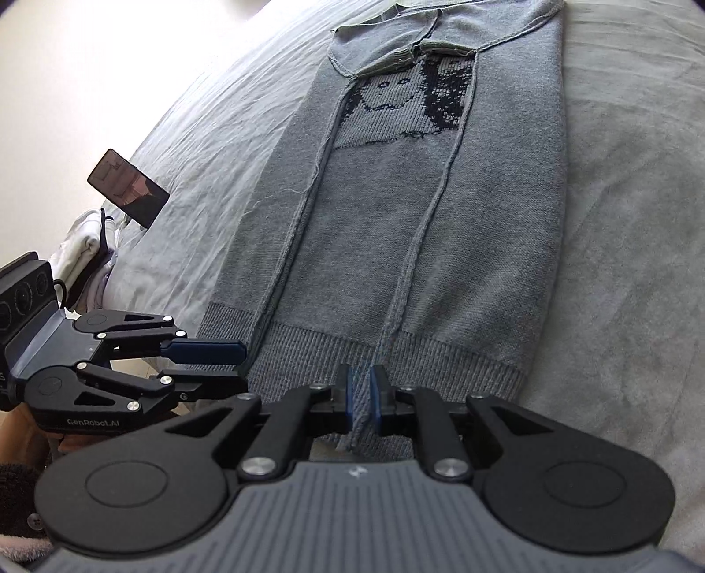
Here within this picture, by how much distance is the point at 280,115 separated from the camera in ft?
1.186

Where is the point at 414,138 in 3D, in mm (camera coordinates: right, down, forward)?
(43, -112, 219)

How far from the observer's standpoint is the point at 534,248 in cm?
13.9

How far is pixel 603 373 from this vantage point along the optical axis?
0.367 feet

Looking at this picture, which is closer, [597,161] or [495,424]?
[495,424]

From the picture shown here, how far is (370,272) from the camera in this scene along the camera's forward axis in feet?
0.630

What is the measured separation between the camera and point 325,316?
197 millimetres

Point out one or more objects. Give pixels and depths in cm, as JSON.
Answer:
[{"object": "stand", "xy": [128, 187], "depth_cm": 44.4}]

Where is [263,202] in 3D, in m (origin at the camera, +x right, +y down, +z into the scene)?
(-0.080, -0.078, 0.271)

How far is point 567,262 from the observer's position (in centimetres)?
14.0

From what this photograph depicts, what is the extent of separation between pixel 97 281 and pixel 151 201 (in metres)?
0.211

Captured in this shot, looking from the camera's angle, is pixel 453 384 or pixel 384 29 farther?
pixel 384 29

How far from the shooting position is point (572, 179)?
152 millimetres

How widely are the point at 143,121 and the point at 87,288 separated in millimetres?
1384

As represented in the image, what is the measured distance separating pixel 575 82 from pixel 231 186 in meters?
0.357

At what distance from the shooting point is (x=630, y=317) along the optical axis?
0.366ft

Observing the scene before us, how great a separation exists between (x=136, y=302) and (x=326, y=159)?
1.053 feet

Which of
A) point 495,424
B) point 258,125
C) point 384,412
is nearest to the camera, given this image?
point 495,424
